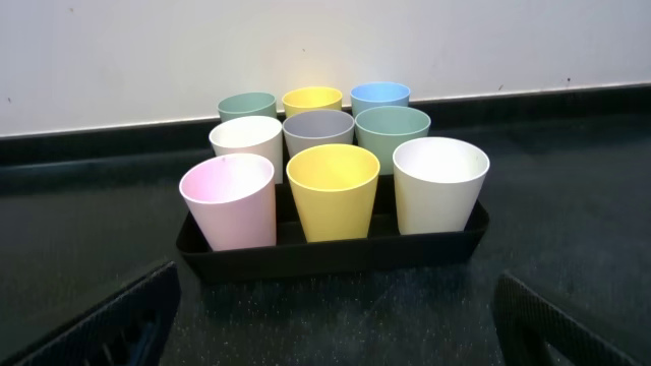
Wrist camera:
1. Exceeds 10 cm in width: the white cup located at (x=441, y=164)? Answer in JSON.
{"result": false}
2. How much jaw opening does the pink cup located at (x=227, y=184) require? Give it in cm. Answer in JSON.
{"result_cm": 6.6}
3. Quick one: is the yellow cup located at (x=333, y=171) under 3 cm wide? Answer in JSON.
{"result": false}
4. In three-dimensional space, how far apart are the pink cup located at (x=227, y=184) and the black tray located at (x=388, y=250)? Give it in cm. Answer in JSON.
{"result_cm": 15.4}
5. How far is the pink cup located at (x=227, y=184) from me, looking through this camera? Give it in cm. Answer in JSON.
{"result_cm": 30.1}
